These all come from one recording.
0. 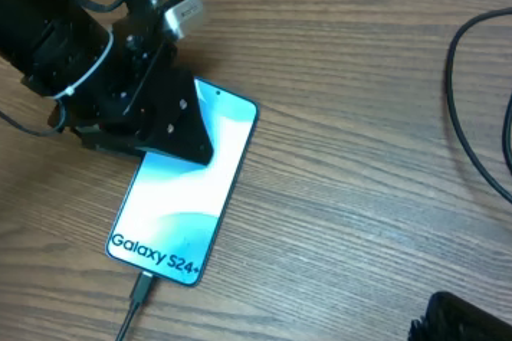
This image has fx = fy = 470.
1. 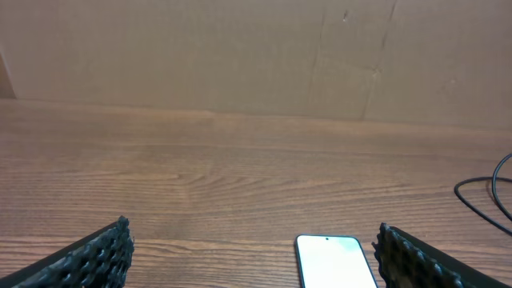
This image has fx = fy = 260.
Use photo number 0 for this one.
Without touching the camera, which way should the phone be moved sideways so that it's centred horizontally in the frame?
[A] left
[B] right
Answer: B
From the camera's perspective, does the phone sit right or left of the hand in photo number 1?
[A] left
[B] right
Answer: B
